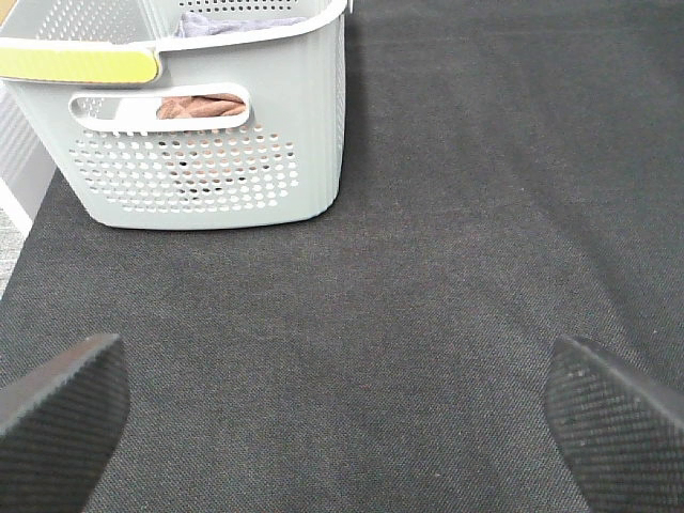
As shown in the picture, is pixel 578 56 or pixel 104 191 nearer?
pixel 104 191

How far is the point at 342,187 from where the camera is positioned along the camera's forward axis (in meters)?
0.49

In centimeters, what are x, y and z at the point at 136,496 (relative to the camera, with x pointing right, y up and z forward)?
(-12.5, -16.2, 32.7)

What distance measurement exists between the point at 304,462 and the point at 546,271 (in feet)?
0.76

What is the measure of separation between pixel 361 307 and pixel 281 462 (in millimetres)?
123

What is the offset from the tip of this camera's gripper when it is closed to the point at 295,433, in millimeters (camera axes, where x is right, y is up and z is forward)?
(-29, -99, 225)

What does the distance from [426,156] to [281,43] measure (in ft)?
0.75

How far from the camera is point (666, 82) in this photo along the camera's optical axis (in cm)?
55.7

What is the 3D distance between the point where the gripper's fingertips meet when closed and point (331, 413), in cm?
24.9

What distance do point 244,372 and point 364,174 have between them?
216 mm

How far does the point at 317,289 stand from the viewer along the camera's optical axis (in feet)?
1.36

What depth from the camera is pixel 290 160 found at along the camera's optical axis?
395 mm

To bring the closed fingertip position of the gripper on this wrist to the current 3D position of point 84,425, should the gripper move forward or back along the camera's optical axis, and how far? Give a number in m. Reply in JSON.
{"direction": "back", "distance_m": 0.021}

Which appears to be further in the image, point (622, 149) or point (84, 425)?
point (622, 149)

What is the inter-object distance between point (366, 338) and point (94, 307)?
0.21m

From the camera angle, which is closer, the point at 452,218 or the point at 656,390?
the point at 656,390

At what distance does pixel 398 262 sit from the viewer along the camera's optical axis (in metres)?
0.43

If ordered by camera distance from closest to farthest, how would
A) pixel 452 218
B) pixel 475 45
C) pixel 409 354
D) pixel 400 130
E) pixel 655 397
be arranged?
pixel 655 397 → pixel 409 354 → pixel 452 218 → pixel 400 130 → pixel 475 45

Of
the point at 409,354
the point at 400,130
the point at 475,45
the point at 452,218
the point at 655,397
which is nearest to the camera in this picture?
the point at 655,397

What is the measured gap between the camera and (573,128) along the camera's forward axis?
0.52 m

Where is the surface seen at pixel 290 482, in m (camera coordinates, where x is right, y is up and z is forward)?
(-0.031, -0.153, 0.326)

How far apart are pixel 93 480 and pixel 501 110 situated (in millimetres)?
521

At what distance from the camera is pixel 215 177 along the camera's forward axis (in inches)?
15.86

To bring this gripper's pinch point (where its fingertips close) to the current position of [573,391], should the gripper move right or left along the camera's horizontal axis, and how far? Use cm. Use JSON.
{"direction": "right", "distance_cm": 4.9}

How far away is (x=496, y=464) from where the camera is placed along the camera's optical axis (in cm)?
32.7

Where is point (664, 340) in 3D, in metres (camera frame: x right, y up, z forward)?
(0.227, -0.075, 0.374)

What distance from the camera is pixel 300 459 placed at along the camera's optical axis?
13.20 inches
